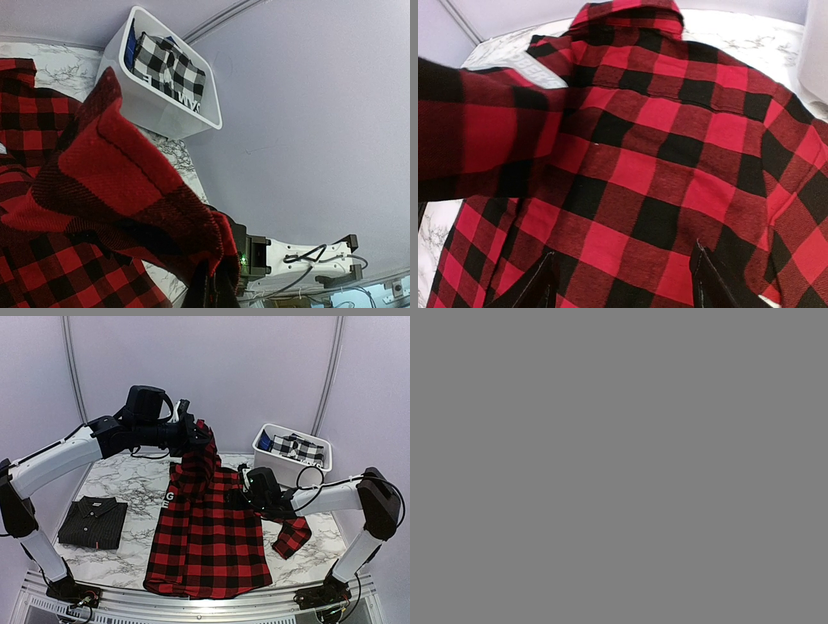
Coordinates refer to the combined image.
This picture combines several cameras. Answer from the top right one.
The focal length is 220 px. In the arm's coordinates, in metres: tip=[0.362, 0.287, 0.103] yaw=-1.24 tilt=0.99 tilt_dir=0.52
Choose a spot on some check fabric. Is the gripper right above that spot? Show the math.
Check fabric: pixel (661, 161)
Where the gripper would land: (648, 264)
Offset right in the picture ≈ 0.019 m
Offset up in the picture ≈ 0.092 m
Picture right, in the arm's axes = (cos(yaw), sin(yaw)) = (cos(-1.24), sin(-1.24)) = (0.325, -0.946)
Picture up, in the arm's axes = (-sin(yaw), cos(yaw)) = (0.946, 0.325)
Move = offset right × picture right + offset up × picture up = 0.019 × (0.325, -0.946) + 0.092 × (0.946, 0.325) = (0.093, 0.012) m
Target = tip + move = (0.362, 0.287) + (0.093, 0.012) = (0.455, 0.299) m
Distance to move = √(0.093² + 0.012²) = 0.094 m
Lined up (within 0.02 m)? 0.094 ≥ 0.02, so no
